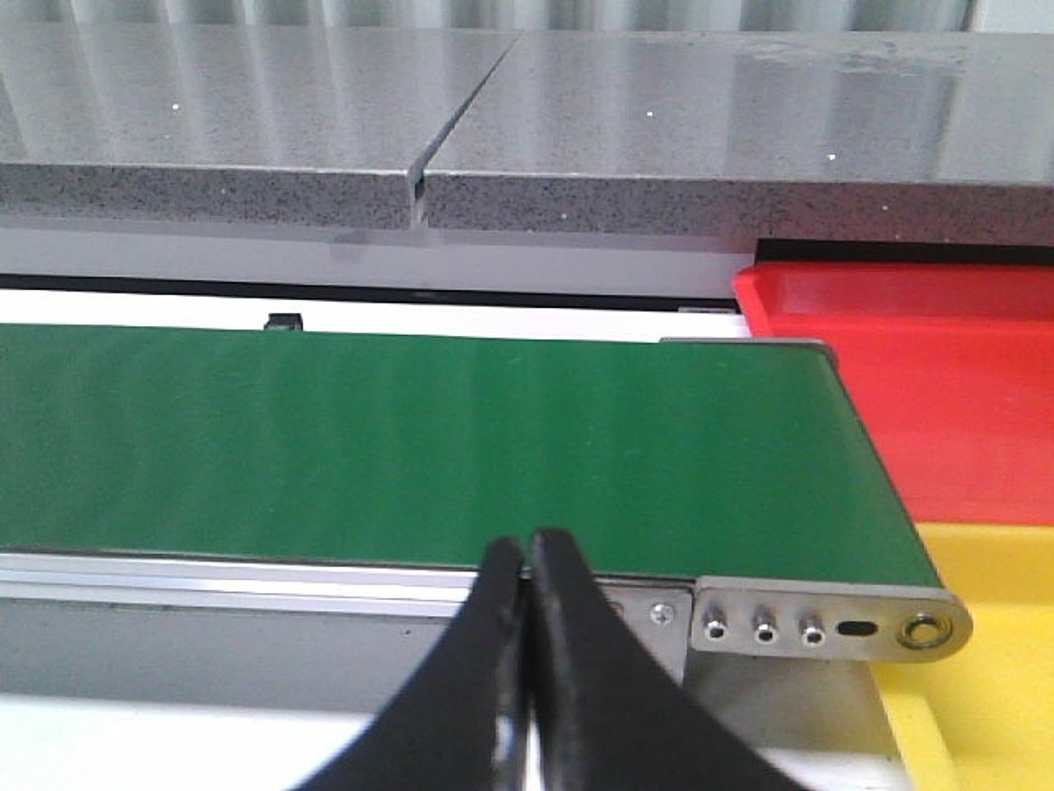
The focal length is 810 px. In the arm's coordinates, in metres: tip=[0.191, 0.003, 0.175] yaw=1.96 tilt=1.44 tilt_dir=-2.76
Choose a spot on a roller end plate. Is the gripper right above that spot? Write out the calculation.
Roller end plate: pixel (824, 615)
Where the gripper would land: below the picture
Offset right in the picture ≈ 0.088 m
Offset up in the picture ≈ 0.093 m
Picture right, in the arm's axes = (cos(yaw), sin(yaw)) = (cos(1.96), sin(1.96)) = (-0.379, 0.925)
Picture up, in the arm's axes = (-sin(yaw), cos(yaw)) = (-0.925, -0.379)
Move = offset right · picture right + offset up · picture up = 0.088 · (-0.379, 0.925) + 0.093 · (-0.925, -0.379) = (-0.119, 0.046) m
Goal = tip + move = (0.191, 0.003) + (-0.119, 0.046) = (0.072, 0.049) m
Length of the move = √((-0.119)² + 0.046²) = 0.128 m
Lined up (within 0.02 m)? 0.128 ≥ 0.02, so no
